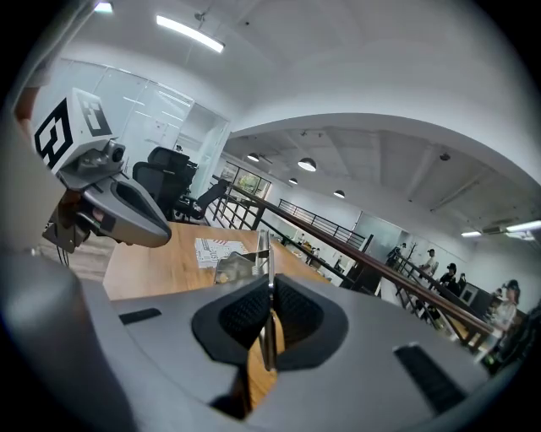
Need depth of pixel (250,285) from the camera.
0.084 m
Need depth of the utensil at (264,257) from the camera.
0.123 m
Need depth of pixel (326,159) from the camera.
4.676 m
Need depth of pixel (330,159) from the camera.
4.448 m
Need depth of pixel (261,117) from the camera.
1.954 m
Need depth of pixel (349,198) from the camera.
5.131 m
